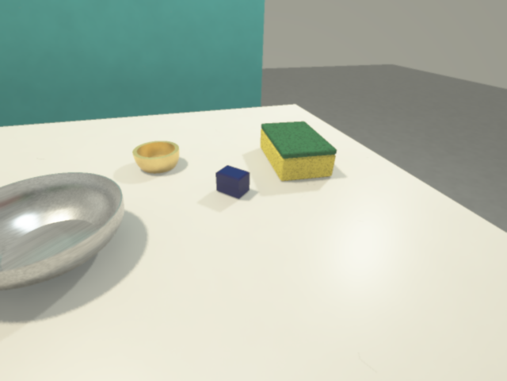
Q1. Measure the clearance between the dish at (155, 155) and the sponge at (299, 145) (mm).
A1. 106

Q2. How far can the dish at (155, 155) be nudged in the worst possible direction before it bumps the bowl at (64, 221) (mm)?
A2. 63

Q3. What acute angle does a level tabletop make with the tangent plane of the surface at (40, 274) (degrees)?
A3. 76

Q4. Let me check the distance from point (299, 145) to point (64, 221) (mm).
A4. 235

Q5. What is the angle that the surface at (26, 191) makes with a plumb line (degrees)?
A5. 13

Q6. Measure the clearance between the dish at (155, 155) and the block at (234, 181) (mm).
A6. 67

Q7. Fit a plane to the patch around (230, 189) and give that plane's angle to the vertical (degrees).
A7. 0

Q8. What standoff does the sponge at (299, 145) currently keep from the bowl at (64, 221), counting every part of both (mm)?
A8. 156

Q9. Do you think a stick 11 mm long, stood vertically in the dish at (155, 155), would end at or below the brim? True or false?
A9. true

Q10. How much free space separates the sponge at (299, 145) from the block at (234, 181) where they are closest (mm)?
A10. 40

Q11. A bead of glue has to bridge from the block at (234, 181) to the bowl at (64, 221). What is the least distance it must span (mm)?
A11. 87

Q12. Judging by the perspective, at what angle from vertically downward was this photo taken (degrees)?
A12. 57

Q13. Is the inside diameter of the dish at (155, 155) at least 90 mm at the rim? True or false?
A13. false

